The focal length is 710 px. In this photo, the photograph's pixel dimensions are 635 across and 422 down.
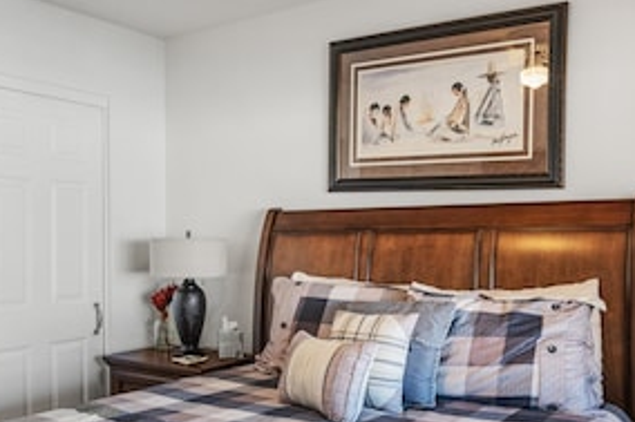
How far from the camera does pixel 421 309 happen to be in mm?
2569

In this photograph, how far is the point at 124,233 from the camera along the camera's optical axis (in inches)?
155

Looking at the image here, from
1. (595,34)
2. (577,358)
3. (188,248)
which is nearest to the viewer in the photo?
(577,358)

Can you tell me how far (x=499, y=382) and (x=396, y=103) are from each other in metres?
1.45

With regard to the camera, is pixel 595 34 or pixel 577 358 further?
pixel 595 34

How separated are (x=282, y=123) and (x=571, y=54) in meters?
1.41

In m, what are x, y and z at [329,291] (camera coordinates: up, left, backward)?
(-0.34, -0.04, -2.95)

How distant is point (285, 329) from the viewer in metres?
2.98

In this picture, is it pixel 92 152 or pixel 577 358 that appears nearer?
pixel 577 358

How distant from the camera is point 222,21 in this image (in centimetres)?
395

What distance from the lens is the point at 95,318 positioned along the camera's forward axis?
3.72 meters

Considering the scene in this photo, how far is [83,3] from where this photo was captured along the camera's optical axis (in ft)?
11.7

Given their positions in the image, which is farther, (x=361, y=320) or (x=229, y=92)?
(x=229, y=92)

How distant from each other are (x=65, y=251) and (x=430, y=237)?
185 cm

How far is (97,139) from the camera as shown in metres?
3.81

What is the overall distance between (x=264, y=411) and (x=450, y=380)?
66 cm

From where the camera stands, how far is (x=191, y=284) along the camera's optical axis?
12.0 ft

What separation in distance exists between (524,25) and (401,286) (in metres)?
1.18

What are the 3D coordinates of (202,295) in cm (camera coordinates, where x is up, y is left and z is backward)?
(-45, 61, -367)

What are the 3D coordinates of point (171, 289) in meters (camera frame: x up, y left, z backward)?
(-0.43, 0.80, -3.77)

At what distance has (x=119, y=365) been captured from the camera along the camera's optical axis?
3.43 meters

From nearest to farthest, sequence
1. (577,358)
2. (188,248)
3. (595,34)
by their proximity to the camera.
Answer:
(577,358)
(595,34)
(188,248)

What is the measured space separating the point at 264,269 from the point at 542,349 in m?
1.51
